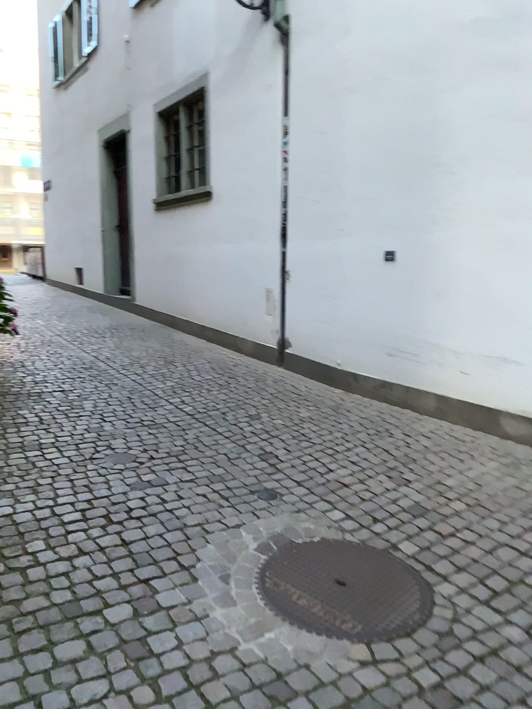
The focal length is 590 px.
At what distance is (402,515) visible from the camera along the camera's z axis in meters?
3.06

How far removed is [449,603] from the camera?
93.1 inches

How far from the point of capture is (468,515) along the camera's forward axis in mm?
3043

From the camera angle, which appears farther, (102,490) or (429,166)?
(429,166)

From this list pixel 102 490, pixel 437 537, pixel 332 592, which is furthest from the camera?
pixel 102 490

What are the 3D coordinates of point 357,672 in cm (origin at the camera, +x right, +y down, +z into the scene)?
(31, 109, 196)

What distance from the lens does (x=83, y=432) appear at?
160 inches

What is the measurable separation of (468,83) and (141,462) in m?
3.34

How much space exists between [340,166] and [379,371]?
176cm

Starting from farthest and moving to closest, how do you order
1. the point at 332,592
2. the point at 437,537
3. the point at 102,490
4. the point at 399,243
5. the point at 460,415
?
the point at 399,243
the point at 460,415
the point at 102,490
the point at 437,537
the point at 332,592

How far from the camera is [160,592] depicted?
231 centimetres

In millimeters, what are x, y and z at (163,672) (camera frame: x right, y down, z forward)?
(-326, 1050, 1892)

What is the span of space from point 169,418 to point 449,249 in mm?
2418

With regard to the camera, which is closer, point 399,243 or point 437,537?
point 437,537

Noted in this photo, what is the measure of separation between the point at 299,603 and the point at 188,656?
20.4 inches

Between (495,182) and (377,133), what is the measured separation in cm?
116

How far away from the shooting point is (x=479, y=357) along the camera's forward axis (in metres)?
4.14

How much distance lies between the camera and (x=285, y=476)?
351cm

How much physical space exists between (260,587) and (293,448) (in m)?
1.57

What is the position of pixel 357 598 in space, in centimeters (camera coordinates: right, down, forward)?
(37, 101, 237)

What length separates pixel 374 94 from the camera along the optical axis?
465cm

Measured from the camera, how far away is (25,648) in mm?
1955

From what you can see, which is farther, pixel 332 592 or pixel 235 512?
pixel 235 512
